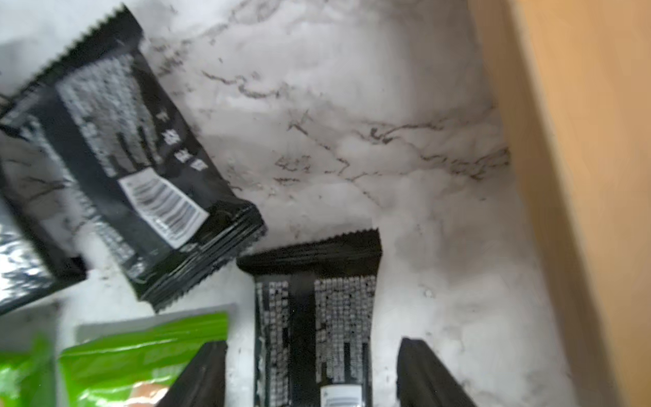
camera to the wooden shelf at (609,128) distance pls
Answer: 7 centimetres
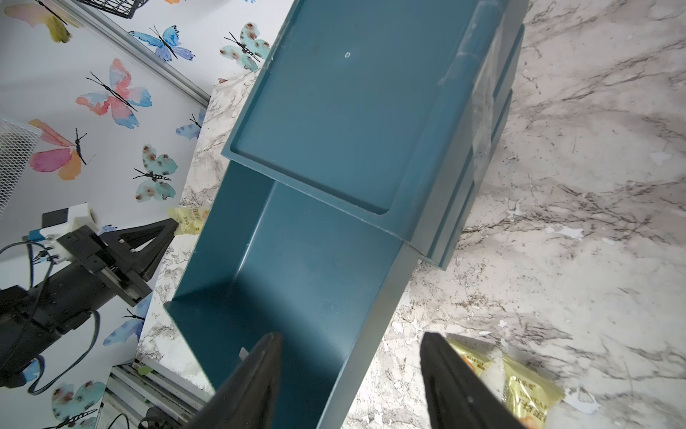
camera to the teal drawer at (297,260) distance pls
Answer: 24 centimetres
